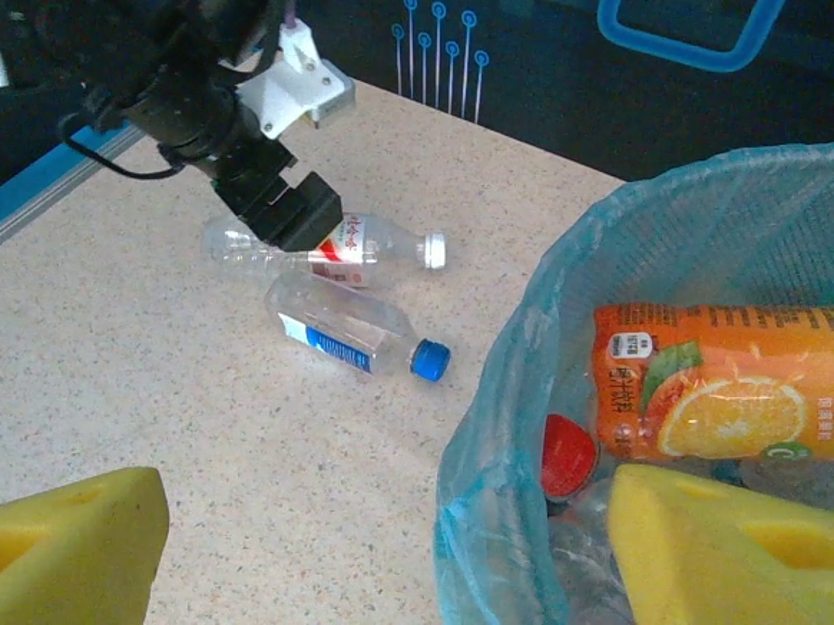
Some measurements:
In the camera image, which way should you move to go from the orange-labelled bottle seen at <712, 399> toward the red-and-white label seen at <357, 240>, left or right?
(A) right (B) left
B
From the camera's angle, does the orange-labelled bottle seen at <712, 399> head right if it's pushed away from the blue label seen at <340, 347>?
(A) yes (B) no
A
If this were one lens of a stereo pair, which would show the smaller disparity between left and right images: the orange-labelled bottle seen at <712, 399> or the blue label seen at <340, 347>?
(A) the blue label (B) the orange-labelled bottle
A
